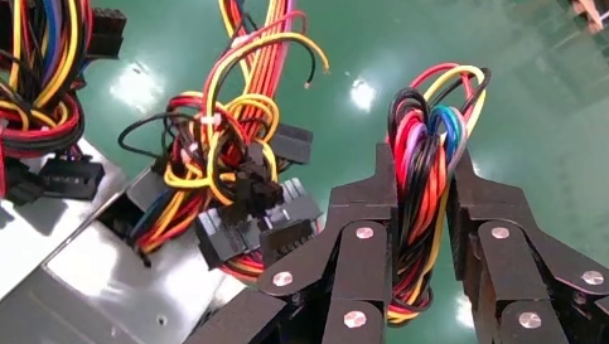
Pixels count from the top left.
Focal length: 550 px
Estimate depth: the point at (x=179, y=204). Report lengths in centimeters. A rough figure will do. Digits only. 31
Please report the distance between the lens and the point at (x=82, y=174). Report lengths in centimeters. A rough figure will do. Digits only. 30
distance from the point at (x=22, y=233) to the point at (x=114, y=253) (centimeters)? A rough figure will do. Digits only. 5
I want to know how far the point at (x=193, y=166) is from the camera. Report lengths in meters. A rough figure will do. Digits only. 0.30
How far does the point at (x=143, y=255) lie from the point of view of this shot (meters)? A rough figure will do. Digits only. 0.31
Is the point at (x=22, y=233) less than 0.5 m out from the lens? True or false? True.
